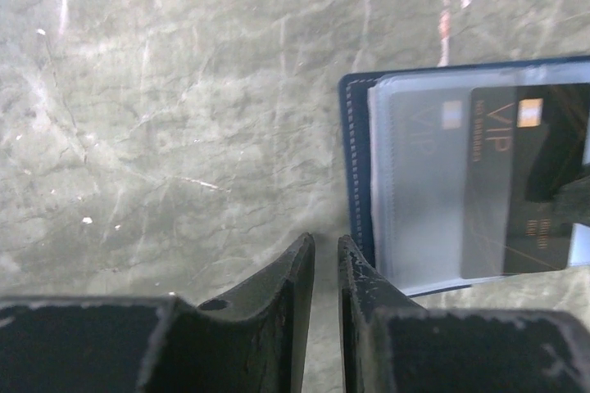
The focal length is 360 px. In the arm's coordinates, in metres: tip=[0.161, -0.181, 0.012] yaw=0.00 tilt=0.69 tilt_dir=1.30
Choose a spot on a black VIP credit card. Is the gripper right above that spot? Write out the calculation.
Black VIP credit card: at (530, 119)
Where the gripper would land: (322, 233)
Error right in the picture ≈ 0.091 m
Error up in the picture ≈ 0.050 m
Picture right, in the arm's axes = (cos(yaw), sin(yaw)) = (cos(0.00), sin(0.00)) = (1.000, 0.000)
Picture up, in the arm's axes = (-sin(yaw), cos(yaw)) = (0.000, 1.000)
Move = error right * picture right + error up * picture up = 0.091 * (1.000, 0.000) + 0.050 * (0.000, 1.000) = (0.091, 0.050) m
Goal = tip + move = (0.161, -0.181) + (0.091, 0.050) = (0.252, -0.131) m
Distance to move = sqrt(0.091^2 + 0.050^2) = 0.104 m
Lined up (within 0.02 m)? 0.104 >= 0.02, so no
